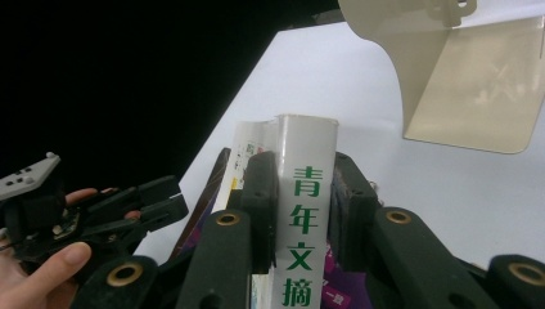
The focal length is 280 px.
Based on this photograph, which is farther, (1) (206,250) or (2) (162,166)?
(2) (162,166)

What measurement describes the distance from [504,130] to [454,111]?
3.9cm

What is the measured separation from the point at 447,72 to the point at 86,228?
0.363m

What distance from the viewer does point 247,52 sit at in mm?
1402

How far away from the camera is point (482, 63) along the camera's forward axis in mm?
244

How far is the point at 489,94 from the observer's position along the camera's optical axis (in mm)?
225

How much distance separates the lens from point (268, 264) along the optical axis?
82mm

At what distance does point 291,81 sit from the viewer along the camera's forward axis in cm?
39.4

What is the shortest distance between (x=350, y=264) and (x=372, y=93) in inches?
9.90

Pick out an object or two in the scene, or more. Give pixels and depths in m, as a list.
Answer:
- beige folding book rack (474, 83): 0.238 m
- white book (306, 213): 0.091 m

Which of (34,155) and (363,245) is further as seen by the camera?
(34,155)

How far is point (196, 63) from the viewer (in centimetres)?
121.7

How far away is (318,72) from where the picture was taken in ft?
1.216

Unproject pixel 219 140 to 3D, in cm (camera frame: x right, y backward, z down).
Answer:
(-8.1, -42.6, -2.2)

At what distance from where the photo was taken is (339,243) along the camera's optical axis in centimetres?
8.5

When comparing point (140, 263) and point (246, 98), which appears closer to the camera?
point (140, 263)

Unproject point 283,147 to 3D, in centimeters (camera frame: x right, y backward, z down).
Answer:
(0.4, -9.2, -0.3)

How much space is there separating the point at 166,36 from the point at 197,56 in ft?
0.489
